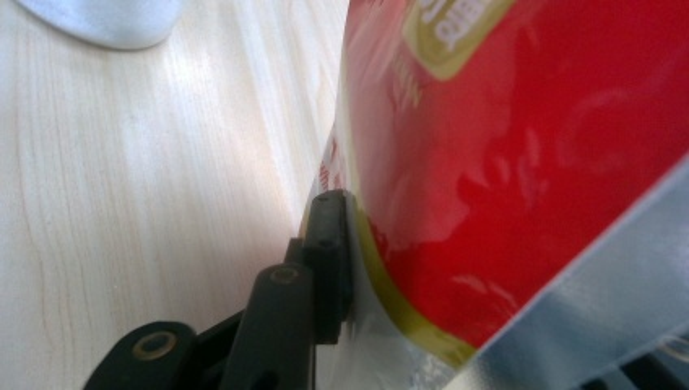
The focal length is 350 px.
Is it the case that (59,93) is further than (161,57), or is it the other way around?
(161,57)

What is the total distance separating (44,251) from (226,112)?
110 mm

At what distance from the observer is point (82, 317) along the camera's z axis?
0.130m

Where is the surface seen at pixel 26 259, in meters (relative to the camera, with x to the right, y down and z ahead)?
(-0.113, 0.023, 0.125)

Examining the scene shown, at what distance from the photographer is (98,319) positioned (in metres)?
0.133

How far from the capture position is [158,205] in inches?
6.33

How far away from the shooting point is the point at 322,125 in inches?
10.12

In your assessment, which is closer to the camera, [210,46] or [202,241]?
[202,241]

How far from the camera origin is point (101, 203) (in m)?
0.146

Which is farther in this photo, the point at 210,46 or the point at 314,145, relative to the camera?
the point at 314,145

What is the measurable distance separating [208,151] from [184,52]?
0.061m

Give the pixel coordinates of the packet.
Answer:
[528, 153]

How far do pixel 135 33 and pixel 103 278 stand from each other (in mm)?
121

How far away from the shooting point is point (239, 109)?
21.1 centimetres

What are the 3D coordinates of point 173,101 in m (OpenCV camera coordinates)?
(-0.089, -0.049, 0.183)

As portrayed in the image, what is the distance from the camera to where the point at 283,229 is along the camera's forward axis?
203 millimetres

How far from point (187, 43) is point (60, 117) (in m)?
0.083

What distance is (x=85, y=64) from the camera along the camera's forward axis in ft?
0.525
